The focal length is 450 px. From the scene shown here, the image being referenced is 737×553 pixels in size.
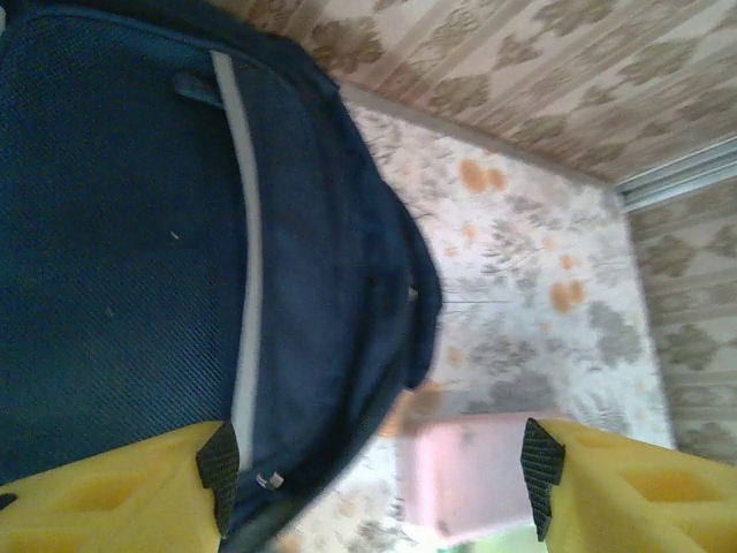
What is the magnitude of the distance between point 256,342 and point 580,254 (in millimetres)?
490

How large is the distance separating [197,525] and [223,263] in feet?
0.530

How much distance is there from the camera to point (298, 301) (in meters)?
0.249

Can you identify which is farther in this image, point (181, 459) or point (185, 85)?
point (185, 85)

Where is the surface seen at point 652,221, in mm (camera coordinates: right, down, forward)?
(455, -90, 722)

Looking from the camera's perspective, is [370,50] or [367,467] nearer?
[367,467]

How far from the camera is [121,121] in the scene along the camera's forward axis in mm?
215

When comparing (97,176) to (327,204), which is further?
(327,204)

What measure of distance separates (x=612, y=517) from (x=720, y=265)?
750 mm

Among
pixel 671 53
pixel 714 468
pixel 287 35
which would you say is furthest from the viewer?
pixel 671 53

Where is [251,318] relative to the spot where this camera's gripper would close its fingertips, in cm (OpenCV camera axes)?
(-6.1, -1.4, 12.8)

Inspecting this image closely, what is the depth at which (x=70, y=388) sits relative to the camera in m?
0.188

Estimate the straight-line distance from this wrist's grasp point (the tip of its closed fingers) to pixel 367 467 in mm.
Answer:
261

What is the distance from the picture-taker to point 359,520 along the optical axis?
31.9 centimetres

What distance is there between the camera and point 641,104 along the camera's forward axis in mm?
515

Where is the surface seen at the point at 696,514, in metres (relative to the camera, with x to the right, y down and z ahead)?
(0.042, 0.031, 0.057)

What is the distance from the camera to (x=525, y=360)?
1.531 feet

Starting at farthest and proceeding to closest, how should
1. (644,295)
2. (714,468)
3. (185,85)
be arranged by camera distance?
(644,295) → (185,85) → (714,468)

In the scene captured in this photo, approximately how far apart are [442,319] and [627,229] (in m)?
0.432

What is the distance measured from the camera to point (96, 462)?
0.072 m

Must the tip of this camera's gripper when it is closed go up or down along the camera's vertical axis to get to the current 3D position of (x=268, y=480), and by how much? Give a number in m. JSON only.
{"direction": "down", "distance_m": 0.075}

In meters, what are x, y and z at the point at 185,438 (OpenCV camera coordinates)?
(-0.034, 0.030, 0.082)

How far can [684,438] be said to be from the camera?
660 millimetres

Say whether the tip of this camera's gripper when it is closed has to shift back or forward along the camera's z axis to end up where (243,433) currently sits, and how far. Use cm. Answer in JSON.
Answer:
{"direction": "forward", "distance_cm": 12.4}

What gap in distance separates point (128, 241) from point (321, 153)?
0.125m

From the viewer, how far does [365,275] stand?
28.8 centimetres

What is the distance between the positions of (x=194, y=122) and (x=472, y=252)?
0.994 ft
